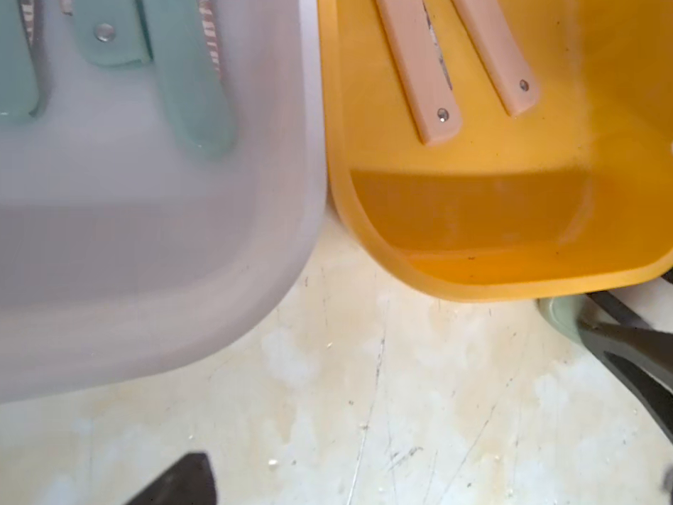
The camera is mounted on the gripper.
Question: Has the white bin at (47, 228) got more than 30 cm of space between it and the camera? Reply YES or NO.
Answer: NO

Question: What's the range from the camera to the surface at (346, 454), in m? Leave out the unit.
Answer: 0.21

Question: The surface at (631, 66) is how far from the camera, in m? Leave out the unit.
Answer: 0.20

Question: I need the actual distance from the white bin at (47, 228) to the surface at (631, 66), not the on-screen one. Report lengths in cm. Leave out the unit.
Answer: 25

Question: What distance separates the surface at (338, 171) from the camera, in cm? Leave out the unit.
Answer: 15

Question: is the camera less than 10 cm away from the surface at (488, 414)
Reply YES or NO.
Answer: NO

